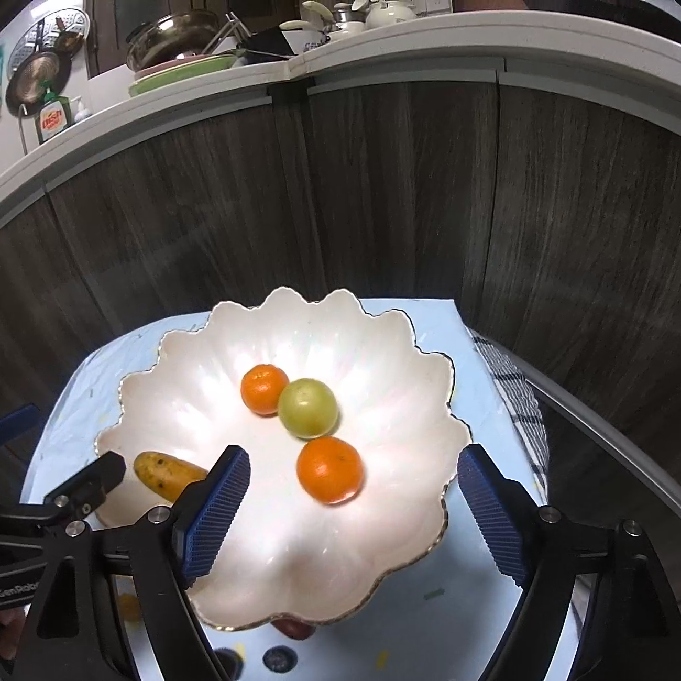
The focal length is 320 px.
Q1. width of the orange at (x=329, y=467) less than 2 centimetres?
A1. No

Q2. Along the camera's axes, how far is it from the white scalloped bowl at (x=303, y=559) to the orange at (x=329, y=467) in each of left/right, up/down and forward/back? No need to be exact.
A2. Right: 2 centimetres, up: 7 centimetres and forward: 1 centimetre

